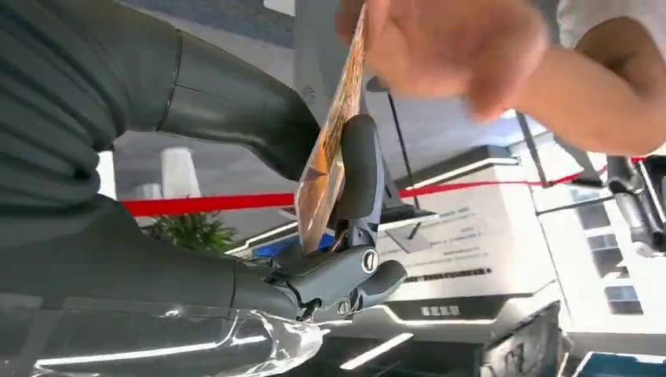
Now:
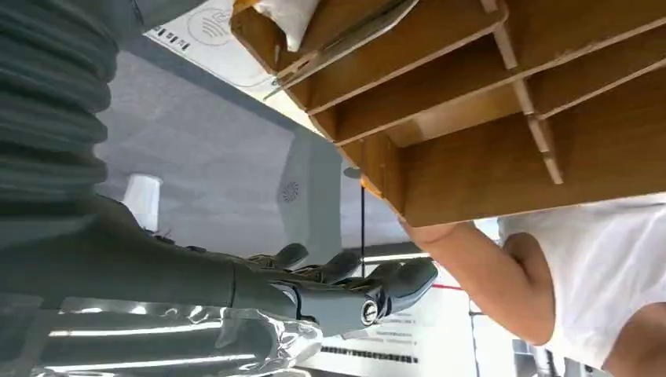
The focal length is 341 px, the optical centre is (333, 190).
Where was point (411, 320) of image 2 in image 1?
[475, 233]
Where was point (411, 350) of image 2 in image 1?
[482, 262]
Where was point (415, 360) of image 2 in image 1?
[488, 271]
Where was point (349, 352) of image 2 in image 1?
[420, 278]
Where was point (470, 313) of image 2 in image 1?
[537, 214]
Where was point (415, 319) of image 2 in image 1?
[480, 230]
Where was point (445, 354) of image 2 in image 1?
[519, 258]
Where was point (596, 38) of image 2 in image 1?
out of view
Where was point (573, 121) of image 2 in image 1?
out of view
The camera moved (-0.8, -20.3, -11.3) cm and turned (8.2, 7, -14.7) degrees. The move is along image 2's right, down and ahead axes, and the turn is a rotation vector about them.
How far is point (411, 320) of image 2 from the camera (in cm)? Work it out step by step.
Same point in image 1: (475, 233)
Lens distortion: small
Without the rotation = (475, 233) rotated by (-8.2, -7, 14.7) degrees = (411, 310)
Disparity in y = 310 - 320 = -10 px
Pixels from centre = 310 - 190 = 120 px
Depth = (focal length * move down - pixels from centre * move ahead) / disparity = (341 * (-20.3) - 120 * (-11.3)) / (-10) = (-6922.3 - (-1356)) / (-10) = -5566.3 / (-10) = 556.6 cm
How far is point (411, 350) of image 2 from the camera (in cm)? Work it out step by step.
Same point in image 1: (482, 262)
Lens distortion: small
Without the rotation = (482, 262) rotated by (-8.2, -7, 14.7) degrees = (412, 341)
Disparity in y = 341 - 350 = -9 px, too small to triangulate
Estimated depth ≈ 553.0 cm
